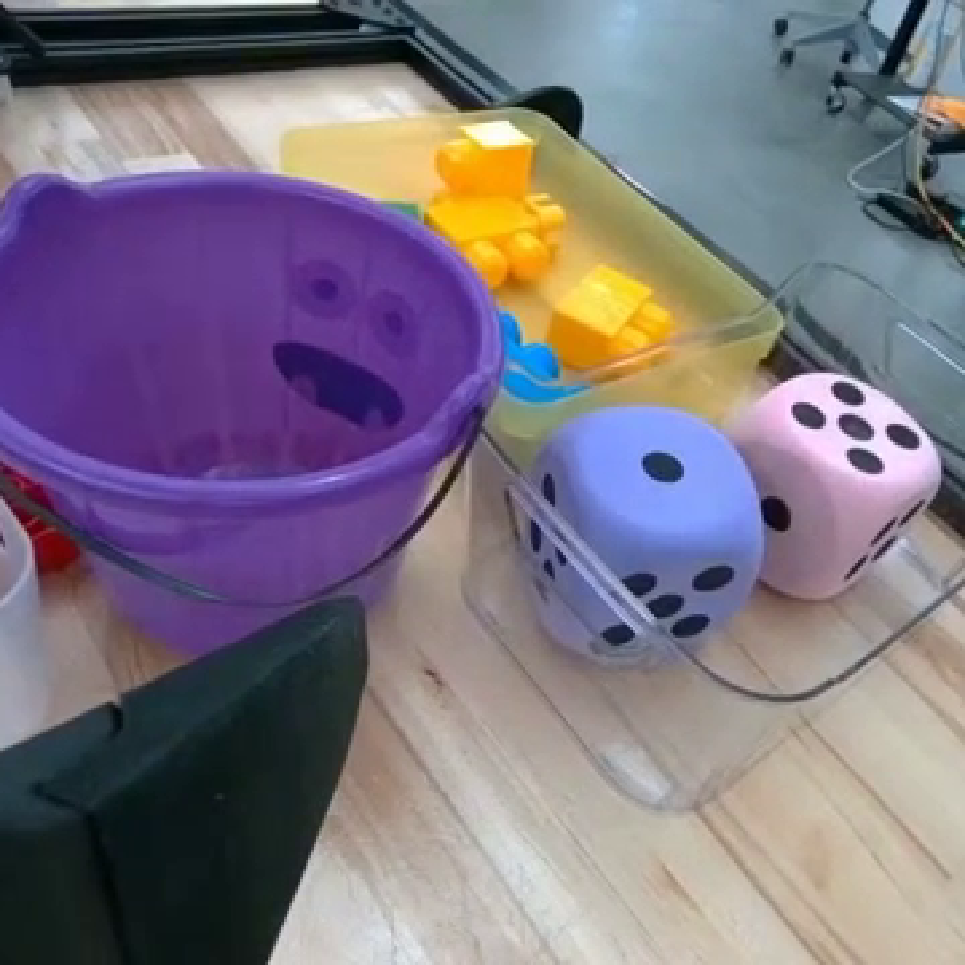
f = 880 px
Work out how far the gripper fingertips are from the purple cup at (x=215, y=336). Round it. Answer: Around 31 cm.
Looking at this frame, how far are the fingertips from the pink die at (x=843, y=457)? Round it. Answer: Around 29 cm.
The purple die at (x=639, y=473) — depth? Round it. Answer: Around 34 cm.
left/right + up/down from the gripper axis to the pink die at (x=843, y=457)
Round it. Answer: Right 10 cm / down 7 cm.
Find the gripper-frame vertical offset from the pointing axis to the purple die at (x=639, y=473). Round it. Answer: Down 6 cm.
